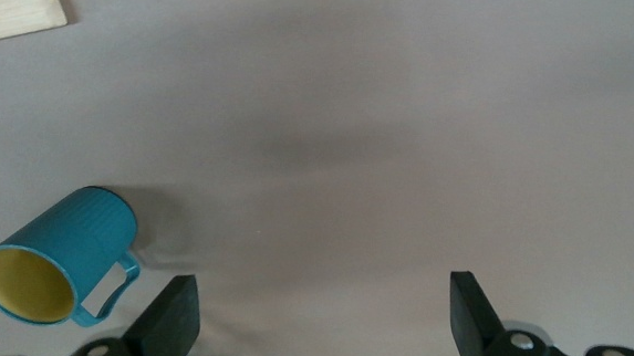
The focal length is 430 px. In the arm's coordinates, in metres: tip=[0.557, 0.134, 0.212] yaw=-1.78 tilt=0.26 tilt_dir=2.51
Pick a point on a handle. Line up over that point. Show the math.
Handle: pixel (79, 316)
Spot straight below the gripper: (366, 105)
Error right in the image ≈ -0.249 m
Error up in the image ≈ -0.179 m
Image right, in the arm's axes = (cos(yaw), sin(yaw)) = (cos(-1.78), sin(-1.78)) = (-0.208, -0.978)
Image up, in the arm's axes = (-sin(yaw), cos(yaw)) = (0.978, -0.208)
Move = error right × image right + error up × image up = -0.249 × (-0.208, -0.978) + (-0.179) × (0.978, -0.208) = (-0.123, 0.281) m
New position = tip + move = (0.557, 0.134) + (-0.123, 0.281) = (0.434, 0.415) m
Distance to move = √((-0.123)² + 0.281²) = 0.307 m
Lined up to begin with (within 0.02 m)? 0.307 ≥ 0.02, so no
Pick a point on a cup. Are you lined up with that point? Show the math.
Cup: pixel (56, 285)
Spot straight below the gripper: (366, 105)
Error right in the image ≈ -0.274 m
Error up in the image ≈ -0.155 m
Image right, in the arm's axes = (cos(yaw), sin(yaw)) = (cos(-1.78), sin(-1.78)) = (-0.208, -0.978)
Image up, in the arm's axes = (-sin(yaw), cos(yaw)) = (0.978, -0.208)
Move = error right × image right + error up × image up = -0.274 × (-0.208, -0.978) + (-0.155) × (0.978, -0.208) = (-0.095, 0.300) m
New position = tip + move = (0.557, 0.134) + (-0.095, 0.300) = (0.462, 0.434) m
Distance to move = √((-0.095)² + 0.300²) = 0.315 m
Lined up (within 0.02 m)? 0.315 ≥ 0.02, so no
